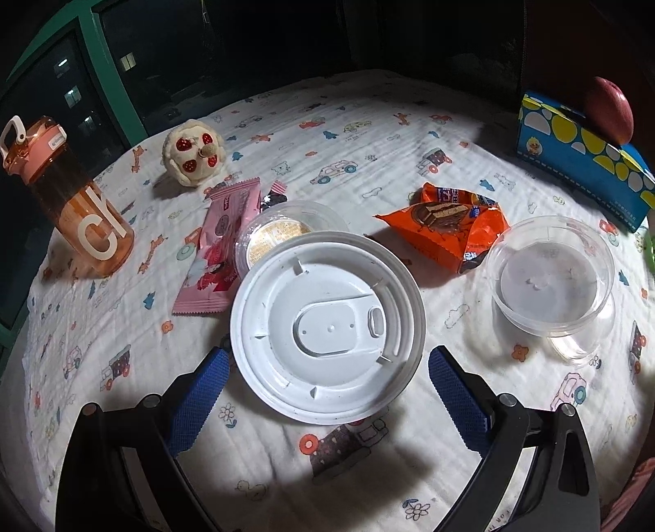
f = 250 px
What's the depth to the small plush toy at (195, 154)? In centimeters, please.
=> Roughly 23.7 cm.
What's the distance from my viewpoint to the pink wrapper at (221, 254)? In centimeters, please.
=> Depth: 18.8 cm.
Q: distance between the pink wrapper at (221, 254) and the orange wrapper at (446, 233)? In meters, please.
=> About 0.165 m apart.
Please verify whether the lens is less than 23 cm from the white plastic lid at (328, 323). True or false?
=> True.
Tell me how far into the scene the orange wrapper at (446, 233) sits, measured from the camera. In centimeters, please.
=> It's 14.3 cm away.
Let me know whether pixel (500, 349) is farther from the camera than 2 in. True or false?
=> True.
